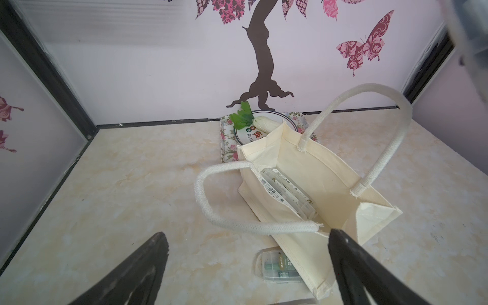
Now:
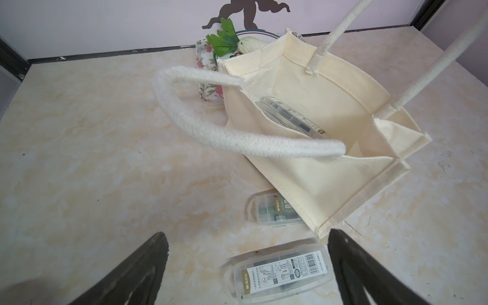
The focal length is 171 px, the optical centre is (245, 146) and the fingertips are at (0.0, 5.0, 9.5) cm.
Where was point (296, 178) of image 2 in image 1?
[296, 239]
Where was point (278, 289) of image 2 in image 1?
out of view
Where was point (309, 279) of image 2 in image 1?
out of view
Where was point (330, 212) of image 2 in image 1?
[324, 275]
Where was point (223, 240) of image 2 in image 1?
[232, 292]
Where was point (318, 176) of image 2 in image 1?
[312, 240]
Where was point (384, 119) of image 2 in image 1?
[359, 195]
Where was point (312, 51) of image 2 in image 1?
[299, 136]
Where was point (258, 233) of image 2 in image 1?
[263, 289]
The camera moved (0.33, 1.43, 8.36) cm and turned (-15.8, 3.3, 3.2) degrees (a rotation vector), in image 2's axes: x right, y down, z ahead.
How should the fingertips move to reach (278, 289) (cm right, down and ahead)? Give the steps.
In image 1: out of view, so can't triangulate
Estimated depth ≈ 21.2 cm
Right of the camera ≈ 4.1 cm
Down from the camera ≈ 16.6 cm
From the fingertips = (right, down, depth) - fingertips = (4.1, 16.6, 21.2) - (0.0, 5.0, 9.5) = (4.1, 11.6, 11.7) cm
Between the fingers? no
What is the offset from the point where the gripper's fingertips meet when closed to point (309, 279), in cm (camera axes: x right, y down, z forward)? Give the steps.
In image 1: out of view, so can't triangulate
Estimated depth ≈ 21.7 cm
Right of the camera ≈ 8.1 cm
Down from the camera ≈ 15.9 cm
From the fingertips = (right, down, depth) - fingertips = (8.1, 15.9, 21.7) - (0.0, 5.0, 9.5) = (8.1, 10.9, 12.2) cm
Between the fingers? no
